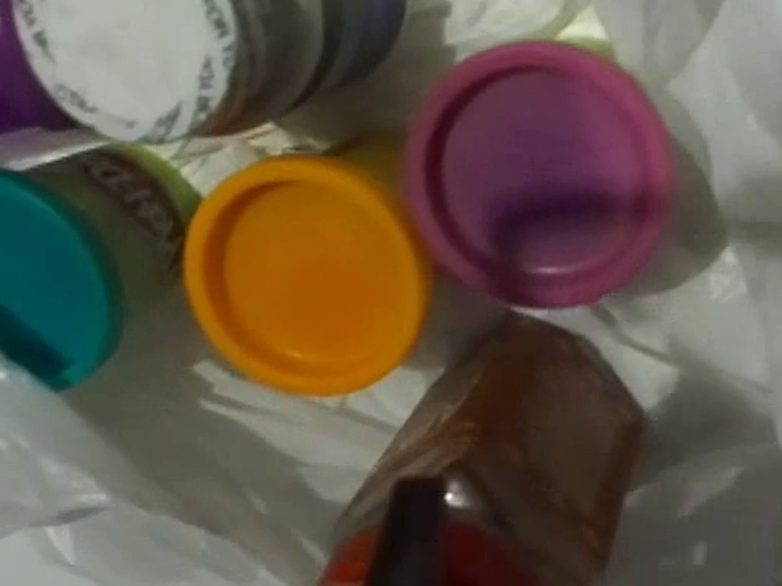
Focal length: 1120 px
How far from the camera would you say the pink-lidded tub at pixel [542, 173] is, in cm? 21.2
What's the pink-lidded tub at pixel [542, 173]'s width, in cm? 5.2
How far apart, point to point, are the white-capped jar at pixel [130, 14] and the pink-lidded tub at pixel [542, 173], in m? 0.076
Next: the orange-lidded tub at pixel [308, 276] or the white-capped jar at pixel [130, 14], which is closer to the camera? white-capped jar
